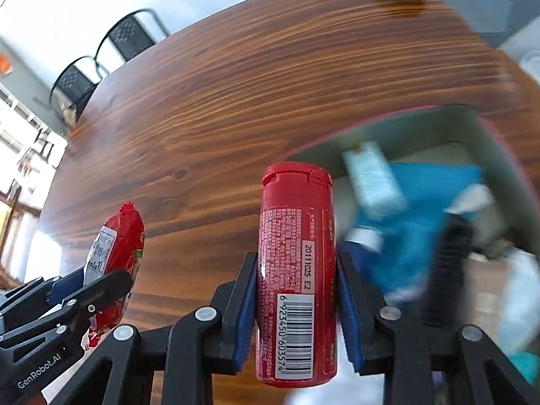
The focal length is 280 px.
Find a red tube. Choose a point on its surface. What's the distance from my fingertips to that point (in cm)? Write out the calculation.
Where the fingertips would meet: at (299, 265), depth ≈ 12.9 cm
Red tube: at (295, 300), depth ≈ 9.0 cm
Forward = object depth − fingertip depth = 9.0 − 12.9 = -3.9 cm
Right of the fingertips ≈ -0.2 cm
Down from the fingertips ≈ 0.2 cm
Straight-line distance = √(forward² + right² + down²) = √((-3.9)² + (-0.2)² + 0.2²) = 3.9 cm
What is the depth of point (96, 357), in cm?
5.0
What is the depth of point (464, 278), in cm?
13.4
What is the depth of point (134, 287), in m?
0.273
